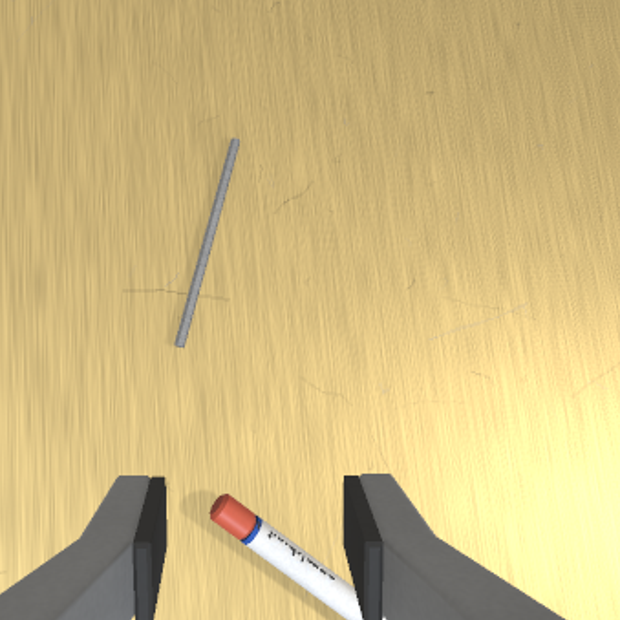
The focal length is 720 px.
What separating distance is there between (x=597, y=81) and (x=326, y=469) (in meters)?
0.188

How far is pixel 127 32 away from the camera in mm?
213

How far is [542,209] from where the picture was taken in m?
0.267

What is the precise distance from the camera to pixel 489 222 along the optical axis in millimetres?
257

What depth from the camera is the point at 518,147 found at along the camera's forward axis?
268 mm

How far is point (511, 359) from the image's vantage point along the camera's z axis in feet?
0.823

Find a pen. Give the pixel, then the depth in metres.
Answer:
(300,567), 0.202 metres

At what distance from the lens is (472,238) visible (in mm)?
253

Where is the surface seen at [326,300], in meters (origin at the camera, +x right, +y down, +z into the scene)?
(0.005, -0.003, 0.226)

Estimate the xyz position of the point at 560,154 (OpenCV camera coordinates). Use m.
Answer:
(0.092, -0.058, 0.275)

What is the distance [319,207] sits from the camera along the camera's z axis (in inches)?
9.08

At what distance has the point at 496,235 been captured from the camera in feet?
0.844
